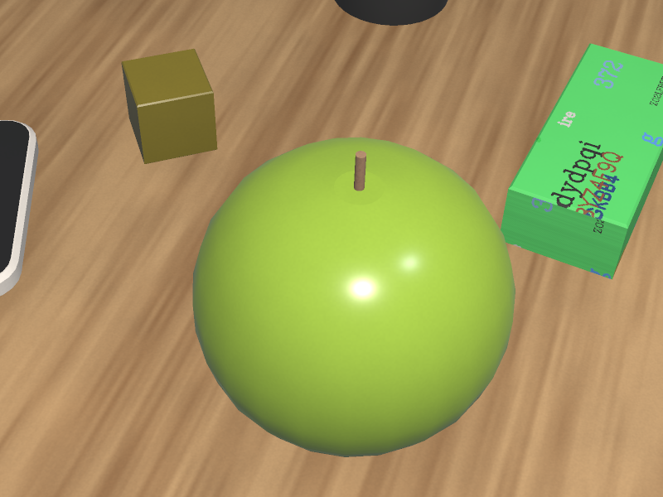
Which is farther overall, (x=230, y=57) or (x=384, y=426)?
(x=230, y=57)

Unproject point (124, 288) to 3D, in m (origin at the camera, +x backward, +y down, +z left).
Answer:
(-0.335, 0.012, 0.063)

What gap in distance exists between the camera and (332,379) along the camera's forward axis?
24.8cm

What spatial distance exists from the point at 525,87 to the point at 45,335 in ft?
0.645

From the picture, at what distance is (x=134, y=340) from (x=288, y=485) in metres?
0.066

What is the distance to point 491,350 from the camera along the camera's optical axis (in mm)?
263

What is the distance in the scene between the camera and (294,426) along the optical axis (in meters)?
0.261

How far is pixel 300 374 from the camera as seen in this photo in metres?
0.250

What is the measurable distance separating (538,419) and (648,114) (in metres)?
0.116

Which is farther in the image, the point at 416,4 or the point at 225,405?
the point at 416,4

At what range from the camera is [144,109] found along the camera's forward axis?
14.09 inches

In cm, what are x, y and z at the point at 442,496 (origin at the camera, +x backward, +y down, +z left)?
(-28.8, 6.5, -2.9)

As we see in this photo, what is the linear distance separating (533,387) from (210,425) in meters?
0.091

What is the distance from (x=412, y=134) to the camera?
15.29 inches

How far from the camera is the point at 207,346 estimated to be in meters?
0.269

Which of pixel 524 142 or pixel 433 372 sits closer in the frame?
pixel 433 372

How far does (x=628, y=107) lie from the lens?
0.364 metres
